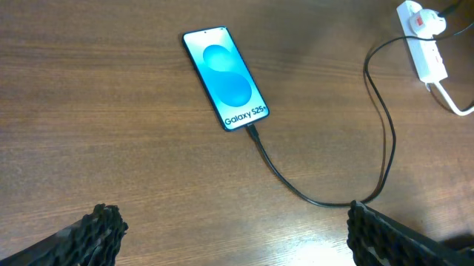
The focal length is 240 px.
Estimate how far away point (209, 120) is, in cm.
32.4
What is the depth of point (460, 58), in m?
0.614
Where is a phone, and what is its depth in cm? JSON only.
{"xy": [241, 108], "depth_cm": 33.4}
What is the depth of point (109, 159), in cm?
26.8
